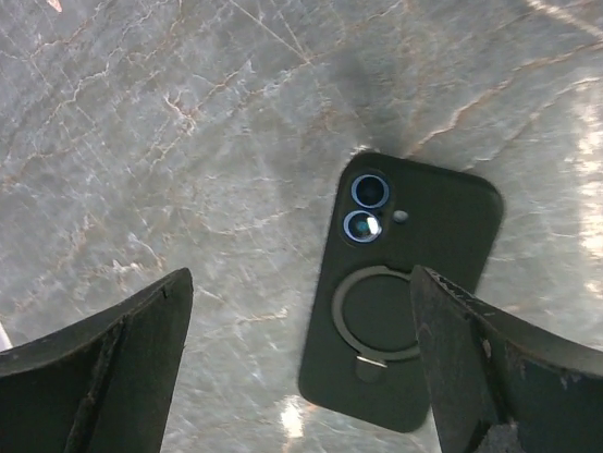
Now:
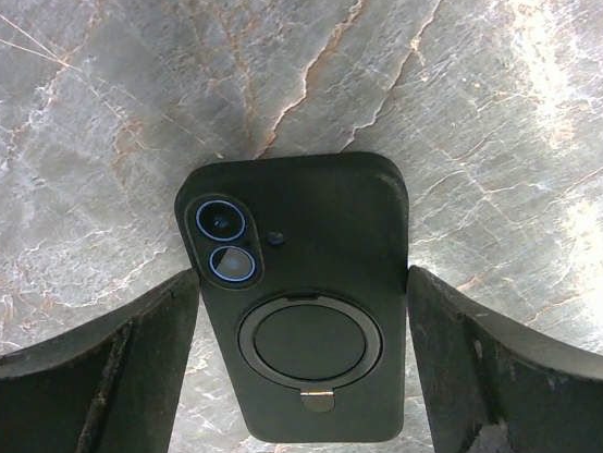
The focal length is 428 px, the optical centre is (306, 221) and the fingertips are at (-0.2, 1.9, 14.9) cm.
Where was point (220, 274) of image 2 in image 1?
[348, 232]
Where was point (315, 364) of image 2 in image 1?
[381, 333]
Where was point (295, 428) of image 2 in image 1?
[338, 392]
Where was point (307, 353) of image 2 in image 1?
[378, 320]
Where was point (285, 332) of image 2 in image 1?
[370, 296]
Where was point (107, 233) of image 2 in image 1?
[270, 181]
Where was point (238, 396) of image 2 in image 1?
[306, 347]
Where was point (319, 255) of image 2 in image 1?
[421, 239]
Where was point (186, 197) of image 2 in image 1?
[354, 168]
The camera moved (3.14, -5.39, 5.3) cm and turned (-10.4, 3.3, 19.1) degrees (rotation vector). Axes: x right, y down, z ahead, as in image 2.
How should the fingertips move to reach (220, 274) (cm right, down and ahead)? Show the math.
In image 1: (348, 232)
Lens distortion: small
Without the rotation = (348, 232) rotated by (10.4, -3.3, -19.1) degrees = (312, 145)
Disparity in y = 145 - 274 = -129 px
Pixels from centre = 145 - 221 = -76 px
Depth = (focal length * move down - pixels from centre * move ahead) / disparity = (428 * (-5.39) - (-76) * 5.3) / (-129) = (-2306.92 - (-402.8)) / (-129) = -1904.12 / (-129) = 14.8 cm
Right of the camera = (x - centre x) * depth / focal length = (220 - 306) * 14.8 / 428 = -3.0 cm
Down from the camera = (y - centre y) * depth / focal length = (274 - 221) * 14.8 / 428 = 1.8 cm
From the fingertips = (right, down, depth) - fingertips = (-3.0, 1.8, 14.8) - (-0.2, 1.9, 14.9) = (-2.8, -0.1, -0.1) cm
Between the fingers? maybe
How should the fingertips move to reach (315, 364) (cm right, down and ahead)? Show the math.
In image 1: (381, 333)
Lens distortion: small
Without the rotation = (381, 333) rotated by (10.4, -3.3, -19.1) degrees = (373, 228)
Disparity in y = 228 - 364 = -136 px
Pixels from centre = 228 - 221 = 7 px
Depth = (focal length * move down - pixels from centre * move ahead) / disparity = (428 * (-5.39) - 7 * 5.3) / (-136) = (-2306.92 - 37.1) / (-136) = -2344.02 / (-136) = 17.2 cm
Right of the camera = (x - centre x) * depth / focal length = (315 - 306) * 17.2 / 428 = 0.4 cm
Down from the camera = (y - centre y) * depth / focal length = (364 - 221) * 17.2 / 428 = 5.7 cm
From the fingertips = (right, down, depth) - fingertips = (0.4, 5.7, 17.2) - (-0.2, 1.9, 14.9) = (0.6, 3.8, 2.3) cm
Between the fingers? no
